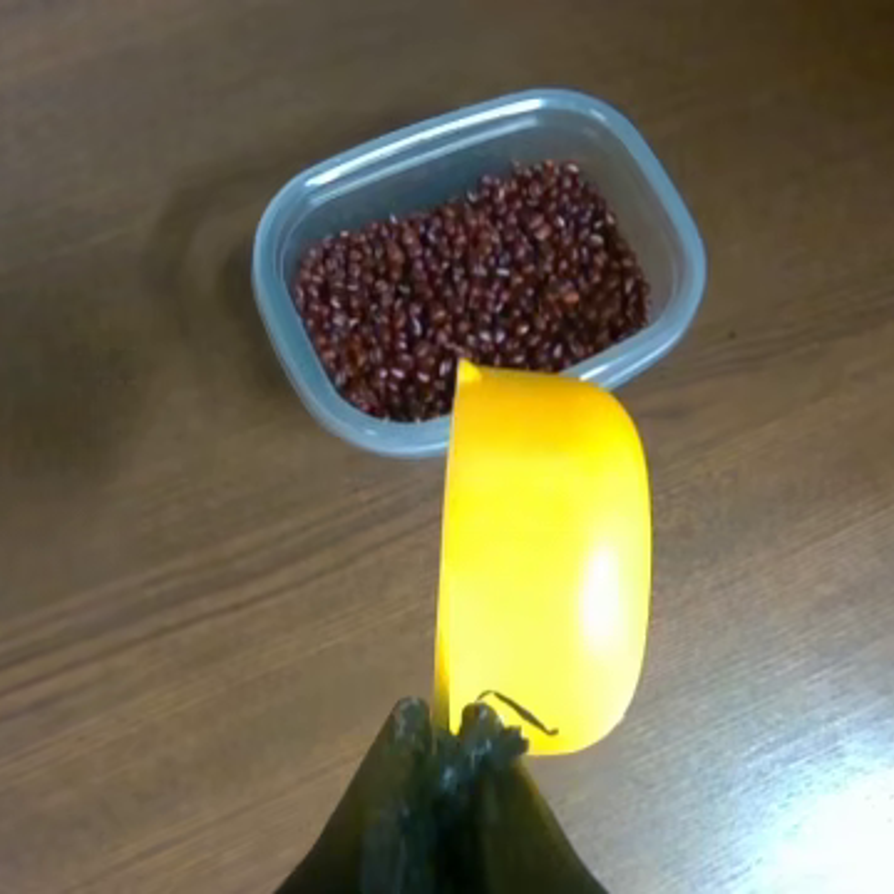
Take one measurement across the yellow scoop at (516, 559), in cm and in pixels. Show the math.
Actual size ≈ 2.6 cm
Opposite edges: (443, 555), (649, 567)
Size in the image = √((649 - 443)² + (567 - 555)²) = 206 px
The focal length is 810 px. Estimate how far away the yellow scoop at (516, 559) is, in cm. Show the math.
Distance = focal length × actual size / size in the image = 810 × 2.6 / 206 = 10.2 cm
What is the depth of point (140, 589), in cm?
32.4
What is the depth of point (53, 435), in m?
0.336
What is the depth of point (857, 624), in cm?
34.9
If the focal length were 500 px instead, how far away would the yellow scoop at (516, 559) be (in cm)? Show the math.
Distance = focal length × actual size / size in the image = 500 × 2.6 / 206 = 6.3 cm
